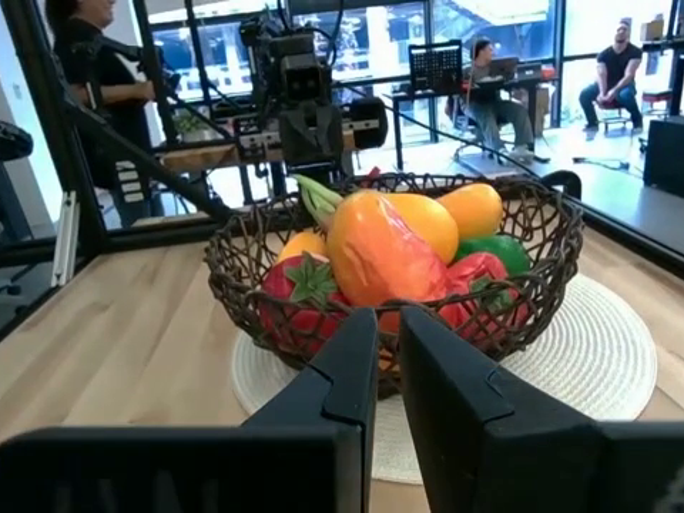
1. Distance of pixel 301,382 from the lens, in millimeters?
about 68 millimeters
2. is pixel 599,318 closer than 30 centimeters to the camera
no
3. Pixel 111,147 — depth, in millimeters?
about 693 millimeters
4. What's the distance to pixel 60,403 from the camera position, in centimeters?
about 39.9 centimeters
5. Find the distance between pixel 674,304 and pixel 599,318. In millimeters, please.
about 79 millimeters
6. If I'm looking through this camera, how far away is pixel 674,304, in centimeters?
about 42.8 centimeters
